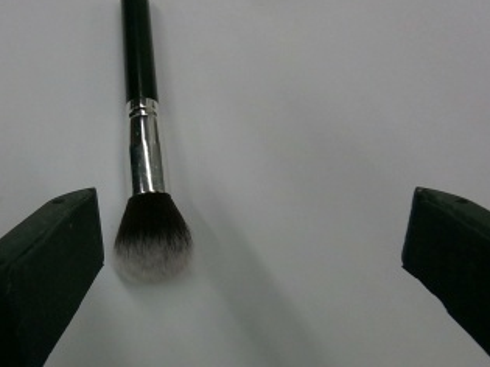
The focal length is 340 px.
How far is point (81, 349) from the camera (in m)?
0.140
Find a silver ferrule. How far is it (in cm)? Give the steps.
Position in the image: (142, 106)
Endpoints: (129, 147), (160, 144)
Span in pixels = √((160 − 129)² + (147 − 144)²) = 31 px
Actual span ≈ 1.5 cm
Distance = focal length × actual span ÷ span in pixels = 340 × 1.5 ÷ 31 = 16.5 cm
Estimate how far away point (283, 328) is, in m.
0.158
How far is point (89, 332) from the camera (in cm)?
14.3
